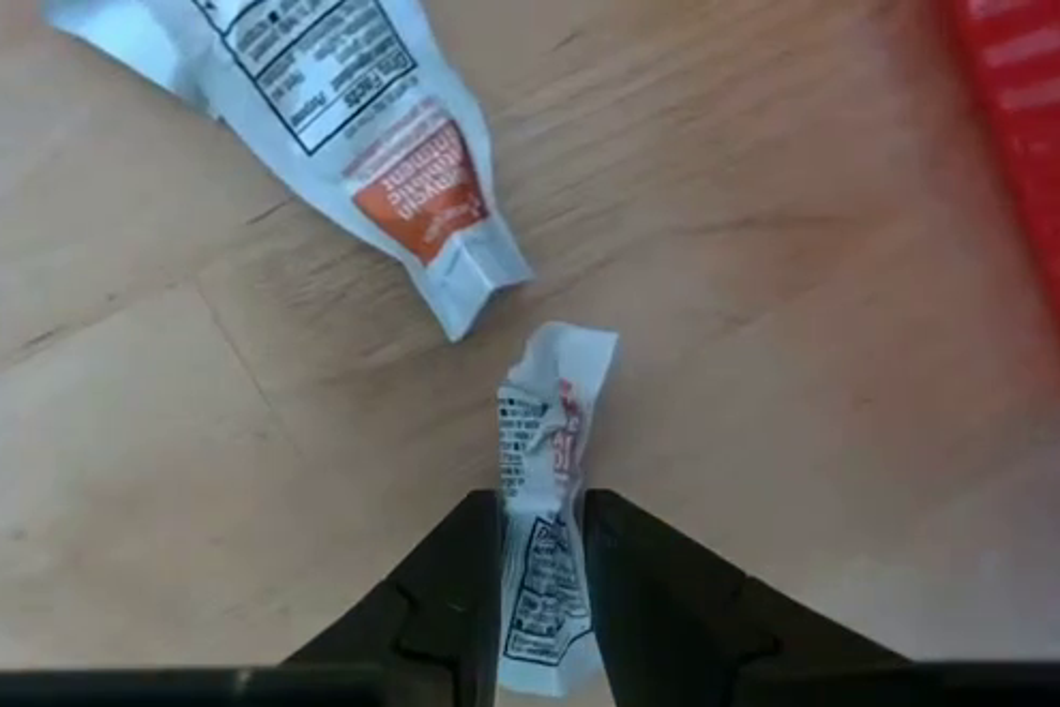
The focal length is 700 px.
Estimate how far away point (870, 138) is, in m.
0.10
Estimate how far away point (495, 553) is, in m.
0.09
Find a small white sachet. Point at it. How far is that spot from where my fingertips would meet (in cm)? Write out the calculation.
Where the fingertips would meet: at (534, 514), depth ≈ 11.0 cm
Small white sachet: at (542, 515), depth ≈ 10.0 cm
Forward = object depth - fingertip depth = 10.0 - 11.0 = -1.0 cm
Right of the fingertips ≈ 0.0 cm
Down from the fingertips ≈ -0.1 cm
Straight-line distance = √(forward² + right² + down²) = √((-1.0)² + 0.0² + (-0.1)²) = 1.0 cm
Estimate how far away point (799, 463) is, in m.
0.11
